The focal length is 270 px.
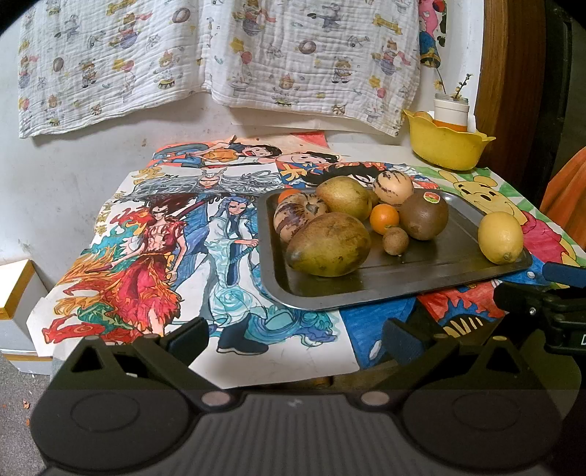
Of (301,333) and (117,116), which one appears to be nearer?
(301,333)

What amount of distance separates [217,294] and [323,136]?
48.8 cm

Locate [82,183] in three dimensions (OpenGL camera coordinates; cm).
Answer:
(-53.4, 17.5, -50.5)

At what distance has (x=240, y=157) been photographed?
0.483m

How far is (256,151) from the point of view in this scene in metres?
0.517

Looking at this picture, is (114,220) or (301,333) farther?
(114,220)

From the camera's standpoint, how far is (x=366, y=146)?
1.922ft

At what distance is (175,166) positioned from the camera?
417 millimetres

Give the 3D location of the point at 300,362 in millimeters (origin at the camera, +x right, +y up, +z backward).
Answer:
(3, -69, -163)

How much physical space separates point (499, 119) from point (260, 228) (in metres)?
0.640

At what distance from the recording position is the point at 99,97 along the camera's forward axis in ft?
1.293

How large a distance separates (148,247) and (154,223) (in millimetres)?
36

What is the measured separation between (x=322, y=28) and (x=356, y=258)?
0.502 metres

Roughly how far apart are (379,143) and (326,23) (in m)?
0.322

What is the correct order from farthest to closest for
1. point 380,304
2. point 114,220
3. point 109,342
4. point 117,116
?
1. point 117,116
2. point 114,220
3. point 380,304
4. point 109,342

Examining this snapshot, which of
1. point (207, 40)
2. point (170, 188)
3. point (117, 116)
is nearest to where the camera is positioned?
point (170, 188)

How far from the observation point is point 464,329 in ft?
0.595

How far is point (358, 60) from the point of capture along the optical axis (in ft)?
1.502

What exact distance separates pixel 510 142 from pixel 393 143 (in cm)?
33.8

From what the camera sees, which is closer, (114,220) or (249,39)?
(114,220)

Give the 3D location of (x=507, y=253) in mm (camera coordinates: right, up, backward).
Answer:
(212, 0, -211)

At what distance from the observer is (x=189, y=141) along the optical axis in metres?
0.528

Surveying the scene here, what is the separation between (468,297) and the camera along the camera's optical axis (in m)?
0.212
